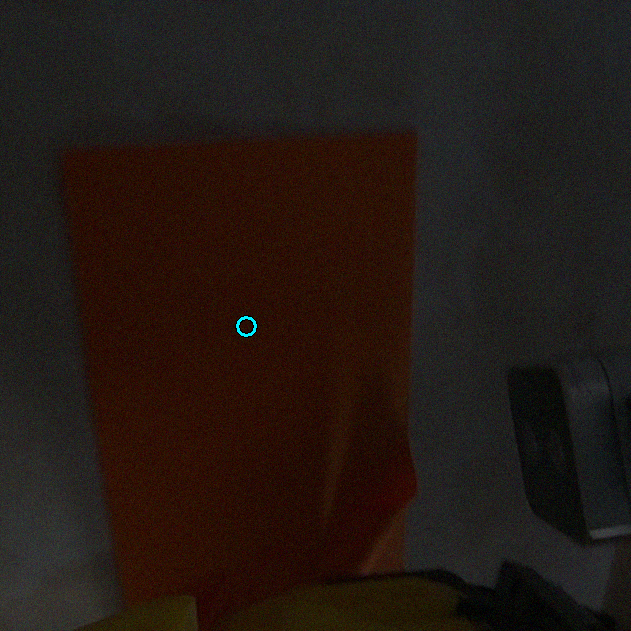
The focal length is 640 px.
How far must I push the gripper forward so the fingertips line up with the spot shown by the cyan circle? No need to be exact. roughly 3 inches
